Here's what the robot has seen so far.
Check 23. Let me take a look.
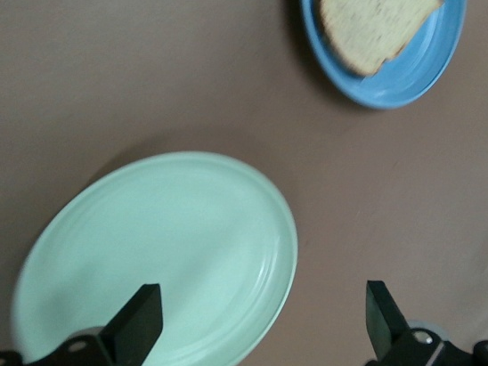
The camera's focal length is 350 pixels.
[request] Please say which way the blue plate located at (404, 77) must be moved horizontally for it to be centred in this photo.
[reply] Left
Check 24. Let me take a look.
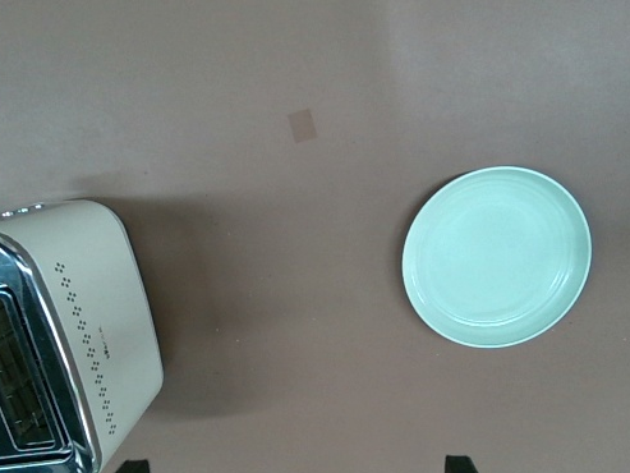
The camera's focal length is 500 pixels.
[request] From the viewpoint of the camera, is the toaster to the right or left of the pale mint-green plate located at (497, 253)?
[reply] Left
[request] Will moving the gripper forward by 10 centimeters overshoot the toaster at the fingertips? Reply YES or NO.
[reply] NO
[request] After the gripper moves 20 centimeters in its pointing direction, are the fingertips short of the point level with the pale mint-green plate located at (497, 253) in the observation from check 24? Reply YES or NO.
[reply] YES
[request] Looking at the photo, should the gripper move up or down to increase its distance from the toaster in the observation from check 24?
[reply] Down
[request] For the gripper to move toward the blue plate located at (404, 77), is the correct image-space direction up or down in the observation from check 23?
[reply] Up
